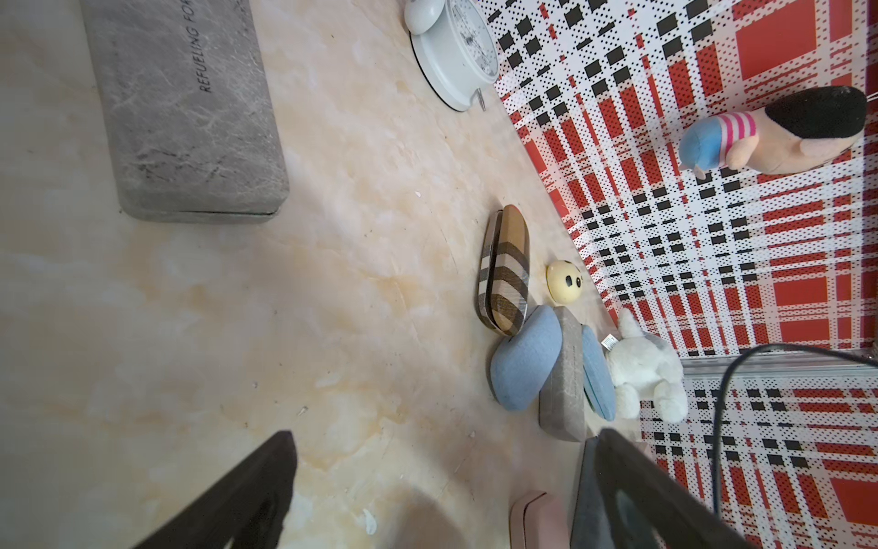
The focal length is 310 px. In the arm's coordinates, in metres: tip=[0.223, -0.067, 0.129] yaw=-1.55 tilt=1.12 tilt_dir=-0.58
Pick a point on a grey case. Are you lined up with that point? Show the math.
Grey case: pixel (180, 109)
Going straight down, the gripper lands at: (275, 425)
Error right in the image ≈ -0.078 m
Error up in the image ≈ 0.127 m
Image right, in the arm's axes = (cos(yaw), sin(yaw)) = (cos(-1.55), sin(-1.55)) = (0.021, -1.000)
Image up, in the arm's axes = (-sin(yaw), cos(yaw)) = (1.000, 0.021)
Move = error right * image right + error up * image up = -0.078 * (0.021, -1.000) + 0.127 * (1.000, 0.021) = (0.125, 0.081) m
Target = tip + move = (0.223, -0.067) + (0.125, 0.081) = (0.348, 0.014) m
Length of the move = sqrt(0.125^2 + 0.081^2) = 0.149 m
Lined up (within 0.02 m)? 0.149 >= 0.02, so no
